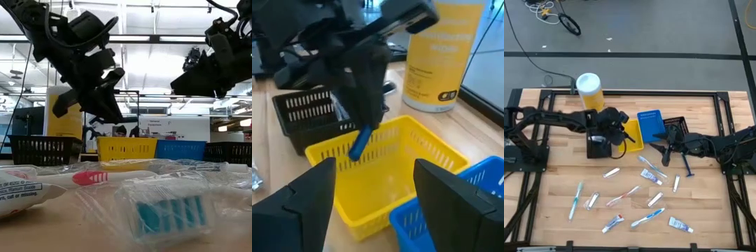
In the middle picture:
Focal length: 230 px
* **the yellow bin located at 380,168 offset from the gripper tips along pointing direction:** 0.18 m
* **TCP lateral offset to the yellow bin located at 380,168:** Right by 0.02 m
